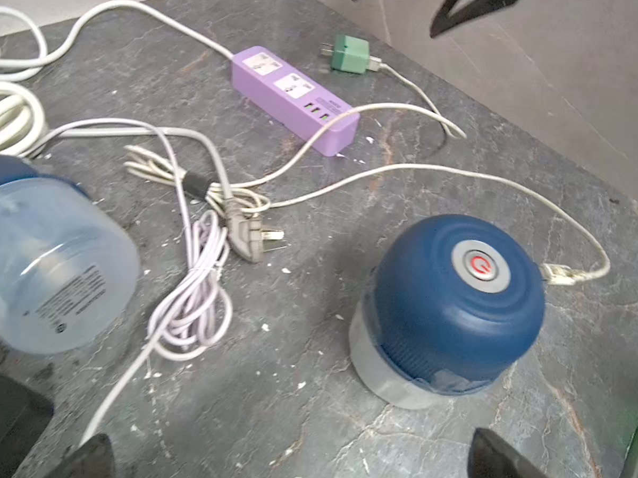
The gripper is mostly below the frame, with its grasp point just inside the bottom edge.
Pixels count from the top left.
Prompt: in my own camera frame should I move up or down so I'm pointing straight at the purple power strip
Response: up

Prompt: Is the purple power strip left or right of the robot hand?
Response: left

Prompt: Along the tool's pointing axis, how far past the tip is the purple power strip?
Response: 356mm

